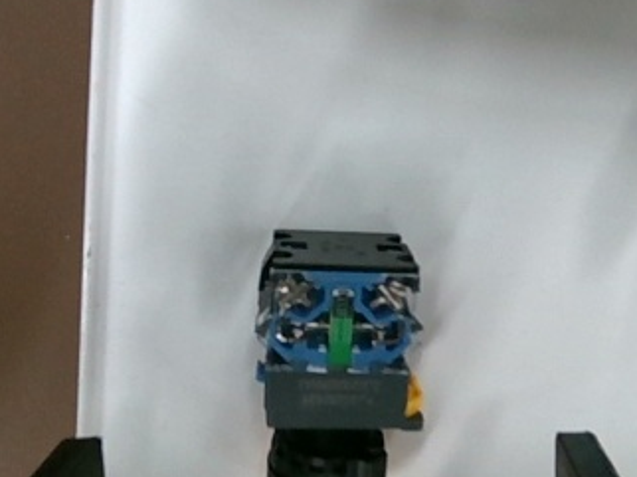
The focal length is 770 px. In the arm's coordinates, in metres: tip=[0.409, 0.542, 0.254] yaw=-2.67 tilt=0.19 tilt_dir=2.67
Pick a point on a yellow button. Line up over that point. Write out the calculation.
Yellow button: at (337, 422)
Spot straight below the gripper: (324, 393)
Error right in the picture ≈ 0.003 m
Error up in the picture ≈ -0.008 m
Picture right, in the arm's axes = (cos(yaw), sin(yaw)) = (cos(-2.67), sin(-2.67)) = (-0.891, -0.454)
Picture up, in the arm's axes = (-sin(yaw), cos(yaw)) = (0.454, -0.891)
Move = error right × picture right + error up × picture up = 0.003 × (-0.891, -0.454) + (-0.008) × (0.454, -0.891) = (-0.006, 0.006) m
Target = tip + move = (0.409, 0.542) + (-0.006, 0.006) = (0.403, 0.548) m
Length of the move = √((-0.006)² + 0.006²) = 0.008 m
Lined up already (within 0.02 m)? 0.008 < 0.02, so yes
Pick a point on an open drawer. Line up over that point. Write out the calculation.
Open drawer: at (574, 185)
Spot straight below the gripper: (324, 393)
Error right in the picture ≈ 0.068 m
Error up in the picture ≈ 0.043 m
Picture right, in the arm's axes = (cos(yaw), sin(yaw)) = (cos(-2.67), sin(-2.67)) = (-0.891, -0.454)
Picture up, in the arm's axes = (-sin(yaw), cos(yaw)) = (0.454, -0.891)
Move = error right × picture right + error up × picture up = 0.068 × (-0.891, -0.454) + 0.043 × (0.454, -0.891) = (-0.041, -0.069) m
Target = tip + move = (0.409, 0.542) + (-0.041, -0.069) = (0.368, 0.473) m
Length of the move = √((-0.041)² + (-0.069)²) = 0.080 m
Lined up already (within 0.02 m)? 0.080 ≥ 0.02, so no
